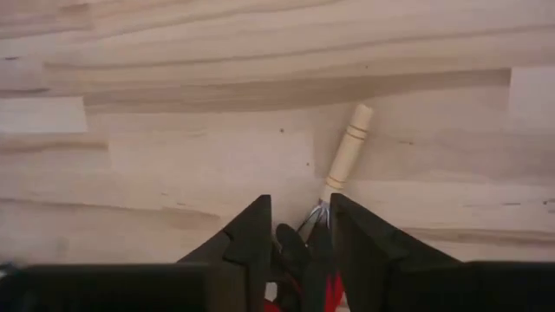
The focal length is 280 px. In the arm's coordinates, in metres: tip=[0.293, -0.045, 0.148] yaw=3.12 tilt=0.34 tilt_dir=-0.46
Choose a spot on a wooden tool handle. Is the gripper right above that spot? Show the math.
Wooden tool handle: pixel (357, 129)
Where the gripper would land: (339, 141)
Error right in the image ≈ 0.016 m
Error up in the image ≈ 0.014 m
Image right, in the arm's axes = (cos(yaw), sin(yaw)) = (cos(3.12), sin(3.12)) = (-1.000, 0.022)
Image up, in the arm's axes = (-sin(yaw), cos(yaw)) = (-0.022, -1.000)
Move = error right × image right + error up × image up = 0.016 × (-1.000, 0.022) + 0.014 × (-0.022, -1.000) = (-0.016, -0.014) m
Target = tip + move = (0.293, -0.045) + (-0.016, -0.014) = (0.277, -0.059) m
Distance to move = √((-0.016)² + (-0.014)²) = 0.021 m
Lined up (within 0.02 m)? 0.021 ≥ 0.02, so no
